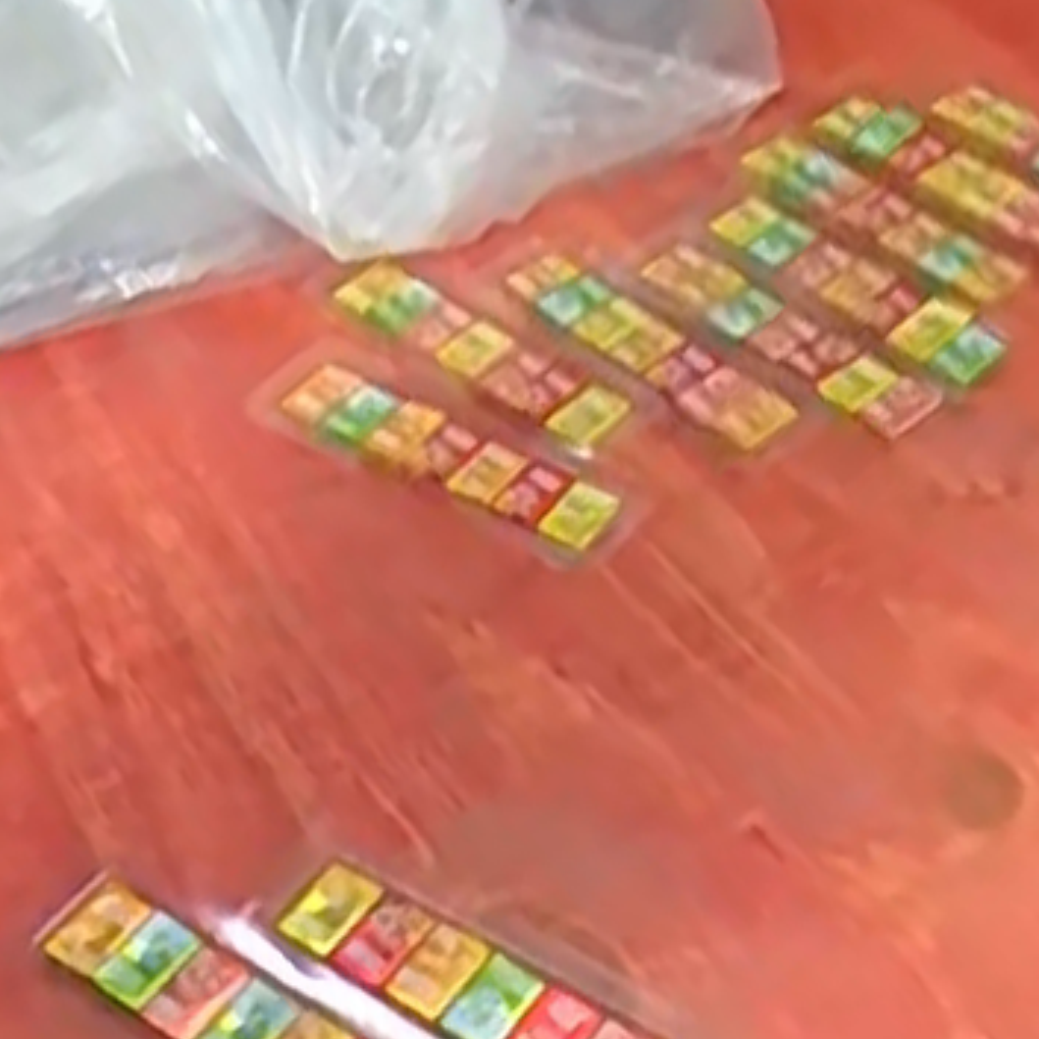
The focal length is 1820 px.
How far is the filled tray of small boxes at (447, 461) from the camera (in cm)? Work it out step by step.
Edges: (291, 383), (609, 531)
True span ≈ 11.2 cm
Apparent span = sqrt((609 - 291)^2 + (531 - 383)^2) = 351 px
Distance = focal length * true span / apparent span = 1820 * 11.2 / 351 = 58.1 cm
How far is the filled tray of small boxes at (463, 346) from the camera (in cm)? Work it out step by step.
Edges: (354, 274), (613, 432)
True span ≈ 10.2 cm
Apparent span = sqrt((613 - 354)^2 + (432 - 274)^2) = 303 px
Distance = focal length * true span / apparent span = 1820 * 10.2 / 303 = 61.3 cm
